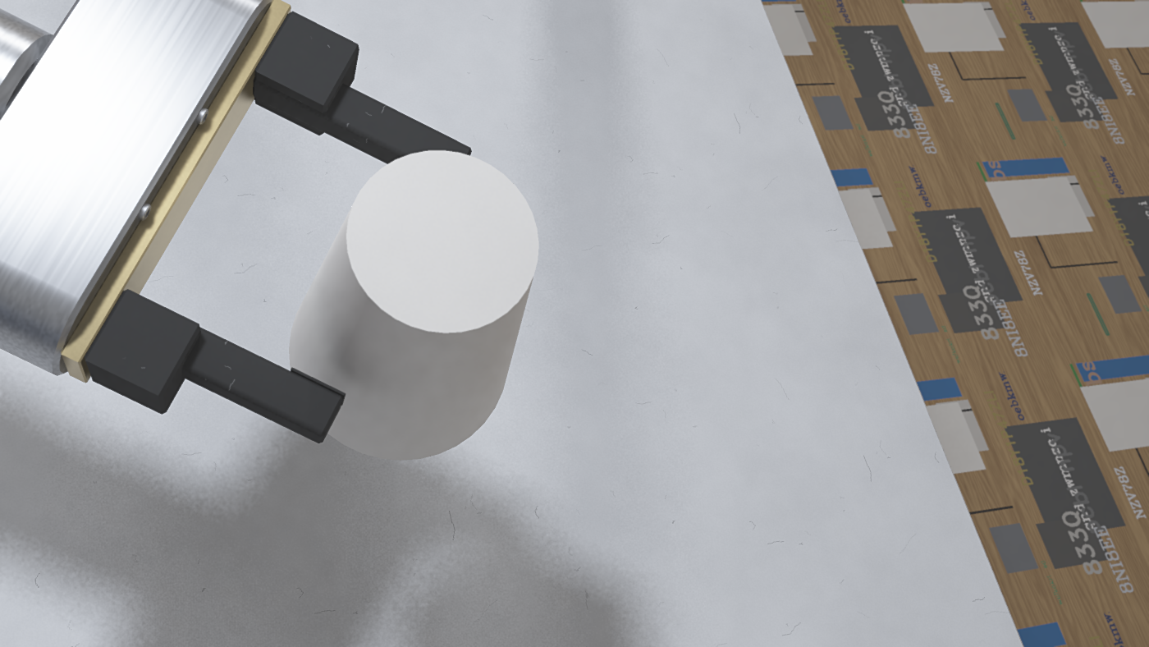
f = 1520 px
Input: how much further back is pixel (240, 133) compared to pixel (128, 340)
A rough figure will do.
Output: Approx. 328 millimetres
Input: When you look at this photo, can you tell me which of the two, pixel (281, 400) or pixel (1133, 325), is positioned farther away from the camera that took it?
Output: Pixel (1133, 325)
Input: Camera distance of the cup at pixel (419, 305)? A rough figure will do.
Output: Approx. 397 millimetres
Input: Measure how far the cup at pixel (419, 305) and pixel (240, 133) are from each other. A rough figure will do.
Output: Approx. 386 millimetres
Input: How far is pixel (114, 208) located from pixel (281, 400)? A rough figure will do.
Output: Approx. 71 millimetres
